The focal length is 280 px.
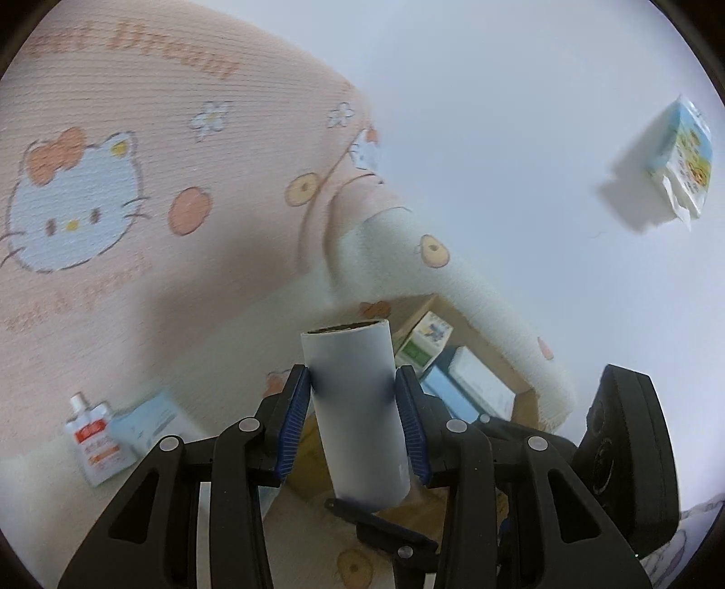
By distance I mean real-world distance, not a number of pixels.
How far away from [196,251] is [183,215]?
58 mm

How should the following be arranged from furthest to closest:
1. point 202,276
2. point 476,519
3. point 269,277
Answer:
1. point 269,277
2. point 202,276
3. point 476,519

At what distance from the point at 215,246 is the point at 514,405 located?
530 mm

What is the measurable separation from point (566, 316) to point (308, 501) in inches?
21.58

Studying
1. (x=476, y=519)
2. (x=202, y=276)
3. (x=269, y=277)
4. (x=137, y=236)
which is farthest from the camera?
(x=269, y=277)

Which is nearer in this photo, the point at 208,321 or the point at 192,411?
the point at 192,411

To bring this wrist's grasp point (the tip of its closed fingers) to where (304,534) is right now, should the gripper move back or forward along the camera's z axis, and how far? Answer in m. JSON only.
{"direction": "forward", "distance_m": 0.109}

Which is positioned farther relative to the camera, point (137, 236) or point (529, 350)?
point (529, 350)

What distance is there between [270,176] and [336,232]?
0.495 feet

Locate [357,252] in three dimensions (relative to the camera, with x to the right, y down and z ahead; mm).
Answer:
(-3, -85, 471)

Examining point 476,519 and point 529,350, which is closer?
point 476,519

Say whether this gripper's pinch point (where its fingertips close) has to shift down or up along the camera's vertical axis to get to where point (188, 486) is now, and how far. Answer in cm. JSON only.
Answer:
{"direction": "down", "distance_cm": 2.0}

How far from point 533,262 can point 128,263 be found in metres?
0.623

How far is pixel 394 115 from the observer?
0.449 meters

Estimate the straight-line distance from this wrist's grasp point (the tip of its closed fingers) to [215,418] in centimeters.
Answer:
26.7

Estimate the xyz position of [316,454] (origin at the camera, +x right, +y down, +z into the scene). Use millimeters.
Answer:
(-42, 150, 243)

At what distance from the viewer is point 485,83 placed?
0.369m

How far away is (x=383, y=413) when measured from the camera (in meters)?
0.114

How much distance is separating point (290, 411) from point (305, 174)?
1.422 feet

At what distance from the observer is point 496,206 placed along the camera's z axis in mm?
441

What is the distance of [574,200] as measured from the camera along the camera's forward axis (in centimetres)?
37.6

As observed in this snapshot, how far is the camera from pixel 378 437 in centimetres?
11.4

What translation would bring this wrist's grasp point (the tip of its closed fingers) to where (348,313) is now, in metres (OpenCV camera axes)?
(-0.019, -0.015, 0.380)

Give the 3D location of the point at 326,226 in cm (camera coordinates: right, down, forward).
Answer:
(-5.7, -13.3, 47.5)

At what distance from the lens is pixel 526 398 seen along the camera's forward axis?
0.390 meters

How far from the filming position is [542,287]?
0.447 meters

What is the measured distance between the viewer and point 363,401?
0.112m
